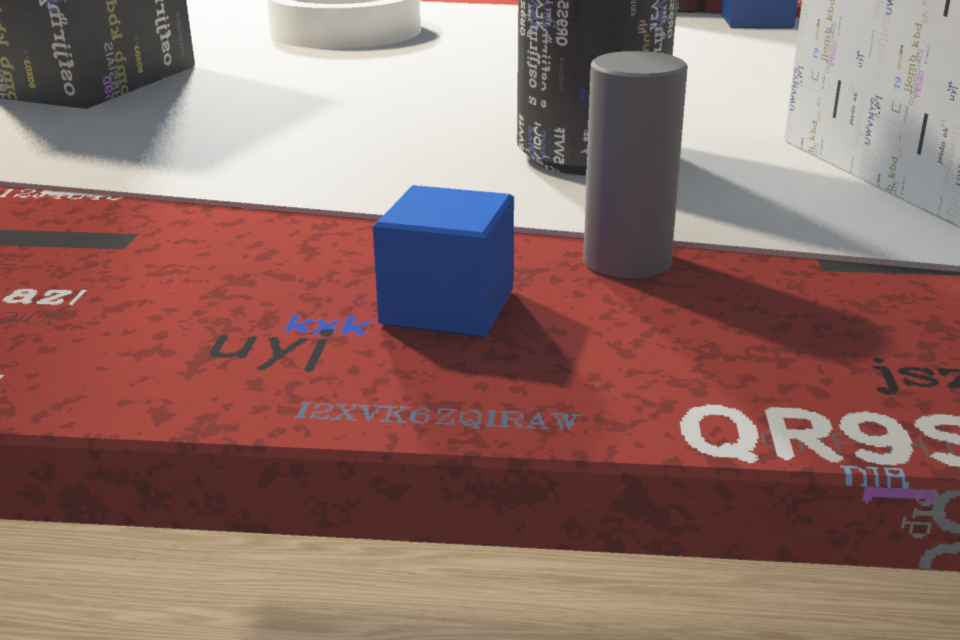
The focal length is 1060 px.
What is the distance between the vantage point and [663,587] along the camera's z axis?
128.2cm

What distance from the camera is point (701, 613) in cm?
124.2

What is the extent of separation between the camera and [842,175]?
42.8 centimetres

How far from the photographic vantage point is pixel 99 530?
1388 millimetres

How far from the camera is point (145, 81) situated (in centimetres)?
55.8

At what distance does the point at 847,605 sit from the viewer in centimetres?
125.2

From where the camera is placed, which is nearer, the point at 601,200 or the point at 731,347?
the point at 731,347

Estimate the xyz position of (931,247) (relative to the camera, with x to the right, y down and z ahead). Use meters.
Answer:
(0.155, -0.025, 0.364)

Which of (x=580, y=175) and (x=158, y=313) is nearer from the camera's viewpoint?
(x=158, y=313)

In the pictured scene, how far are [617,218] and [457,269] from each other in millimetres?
64

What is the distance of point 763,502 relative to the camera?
25.5 cm

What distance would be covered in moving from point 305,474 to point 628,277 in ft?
0.441

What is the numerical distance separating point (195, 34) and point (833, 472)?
0.540 metres

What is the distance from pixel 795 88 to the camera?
453 mm

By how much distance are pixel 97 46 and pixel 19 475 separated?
31.1 centimetres

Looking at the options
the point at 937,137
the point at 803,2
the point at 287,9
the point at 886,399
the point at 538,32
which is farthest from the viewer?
the point at 287,9

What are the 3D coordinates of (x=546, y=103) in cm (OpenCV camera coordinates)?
(2.6, -8.6, 41.8)
